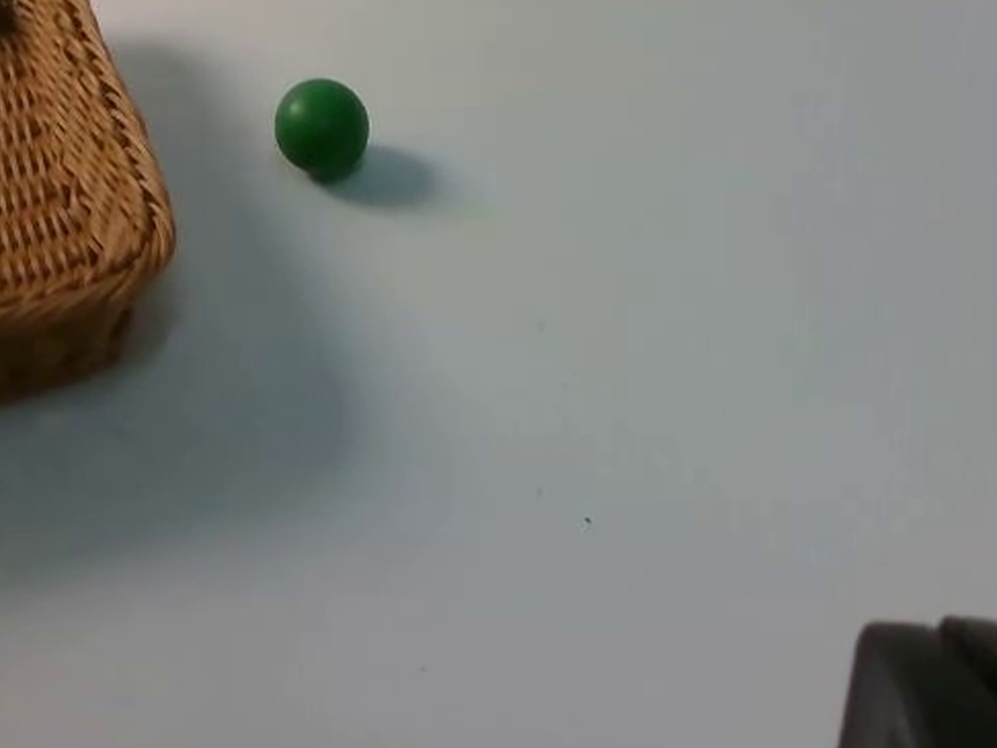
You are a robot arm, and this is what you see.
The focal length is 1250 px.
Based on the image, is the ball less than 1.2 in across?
no

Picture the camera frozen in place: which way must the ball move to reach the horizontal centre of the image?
right

